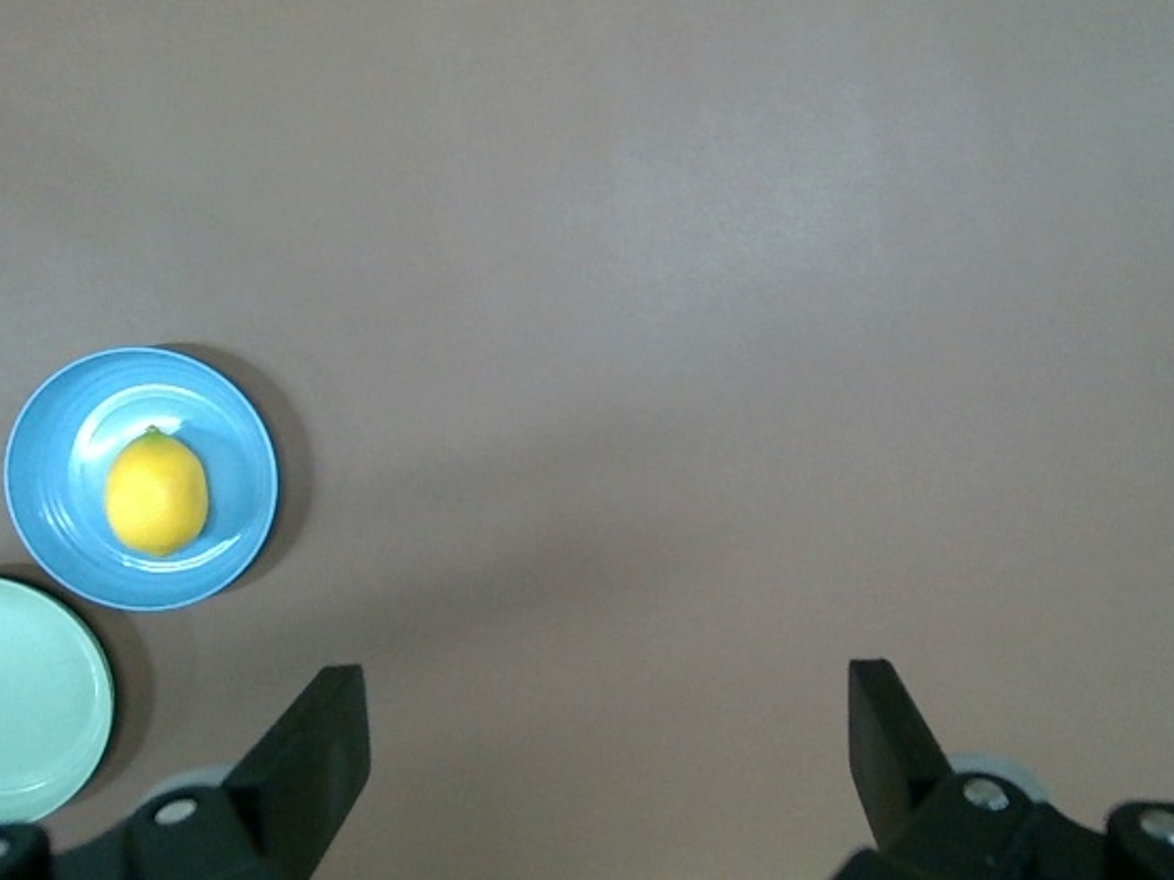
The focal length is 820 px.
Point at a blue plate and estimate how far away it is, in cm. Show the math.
Position in the image: (100, 401)
Edges: (5, 479), (276, 479)
Apparent size = 276 - 5 = 271 px
Real size: about 19.4 cm
Depth = focal length * real size / apparent size = 820 * 19.4 / 271 = 58.7 cm
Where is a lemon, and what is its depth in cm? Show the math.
Position in the image: (157, 482)
Edges: (131, 547), (183, 443)
Apparent size = sqrt((183 - 131)^2 + (547 - 443)^2) = 116 px
Real size: about 7.9 cm
Depth = focal length * real size / apparent size = 820 * 7.9 / 116 = 55.8 cm
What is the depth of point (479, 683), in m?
0.64
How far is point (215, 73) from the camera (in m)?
0.61
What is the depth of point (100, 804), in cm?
63.8
